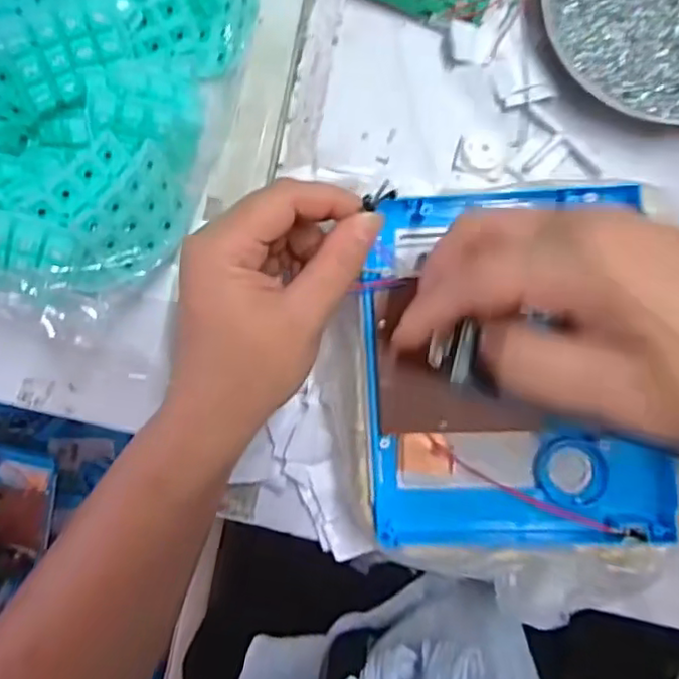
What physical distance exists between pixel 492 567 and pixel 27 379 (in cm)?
25.9

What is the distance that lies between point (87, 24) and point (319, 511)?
0.894 ft

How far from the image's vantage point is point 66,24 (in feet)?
0.863

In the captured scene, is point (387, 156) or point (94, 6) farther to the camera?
point (387, 156)

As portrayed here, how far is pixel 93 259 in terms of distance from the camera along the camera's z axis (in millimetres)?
288

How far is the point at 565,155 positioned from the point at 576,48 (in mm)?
59

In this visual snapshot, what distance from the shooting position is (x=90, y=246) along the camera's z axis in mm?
281

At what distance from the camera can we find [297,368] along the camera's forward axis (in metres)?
0.269

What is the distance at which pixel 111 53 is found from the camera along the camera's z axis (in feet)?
0.922

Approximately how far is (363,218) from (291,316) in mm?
53

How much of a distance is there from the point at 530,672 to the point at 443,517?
0.125m

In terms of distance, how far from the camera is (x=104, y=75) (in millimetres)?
285

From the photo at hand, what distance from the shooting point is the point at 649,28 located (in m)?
0.334

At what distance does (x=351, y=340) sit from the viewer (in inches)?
12.14

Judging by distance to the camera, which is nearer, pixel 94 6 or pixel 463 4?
pixel 94 6

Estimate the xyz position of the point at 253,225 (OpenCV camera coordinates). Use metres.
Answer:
(-0.037, -0.050, 0.255)

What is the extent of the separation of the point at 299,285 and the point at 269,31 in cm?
16.5

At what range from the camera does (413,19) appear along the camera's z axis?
1.110 feet

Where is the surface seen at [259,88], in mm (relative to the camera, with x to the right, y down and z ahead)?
(-46, -142, 327)

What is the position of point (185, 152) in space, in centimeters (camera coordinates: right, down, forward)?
(-8.1, -9.9, 30.4)
